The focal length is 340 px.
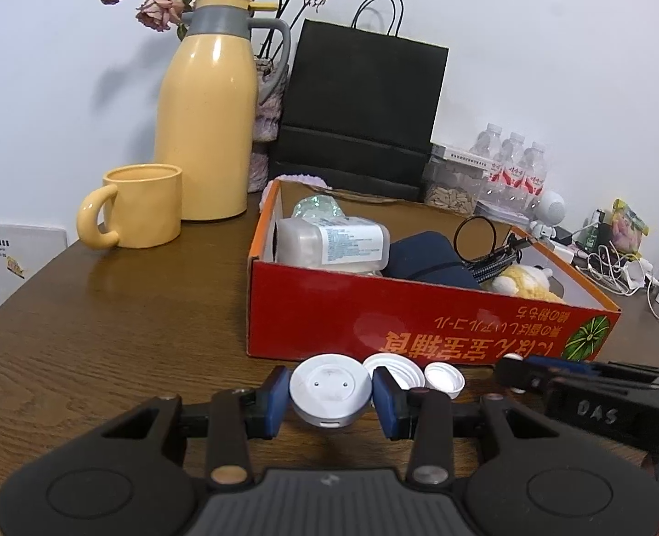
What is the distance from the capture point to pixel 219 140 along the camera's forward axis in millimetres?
386

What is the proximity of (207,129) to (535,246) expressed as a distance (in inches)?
16.77

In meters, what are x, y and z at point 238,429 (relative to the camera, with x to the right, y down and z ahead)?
(-0.023, 0.040, 0.076)

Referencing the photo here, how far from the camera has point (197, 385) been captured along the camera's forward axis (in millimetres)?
183

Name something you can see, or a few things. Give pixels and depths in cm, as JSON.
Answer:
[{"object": "red box", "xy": [423, 325], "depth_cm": 20.8}, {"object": "white disc", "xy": [331, 388], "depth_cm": 14.1}]

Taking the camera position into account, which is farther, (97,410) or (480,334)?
(480,334)

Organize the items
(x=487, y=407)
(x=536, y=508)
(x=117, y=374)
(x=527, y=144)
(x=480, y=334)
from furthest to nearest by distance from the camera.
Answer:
(x=527, y=144) > (x=480, y=334) > (x=117, y=374) > (x=487, y=407) > (x=536, y=508)

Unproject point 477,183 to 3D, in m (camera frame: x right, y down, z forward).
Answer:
(0.262, -0.154, 0.559)

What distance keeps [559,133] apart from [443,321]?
72.1 cm

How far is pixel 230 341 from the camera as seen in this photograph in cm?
22.6

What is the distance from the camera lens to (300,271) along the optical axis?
184 mm

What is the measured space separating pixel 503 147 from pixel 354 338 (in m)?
0.630

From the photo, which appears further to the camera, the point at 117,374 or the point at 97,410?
the point at 117,374

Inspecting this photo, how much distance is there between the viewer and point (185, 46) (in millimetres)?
334

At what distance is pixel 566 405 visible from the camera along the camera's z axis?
0.119 metres

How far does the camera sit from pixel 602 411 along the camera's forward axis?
104 mm

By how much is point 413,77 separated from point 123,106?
0.581 meters

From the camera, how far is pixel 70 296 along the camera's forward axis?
0.753 ft
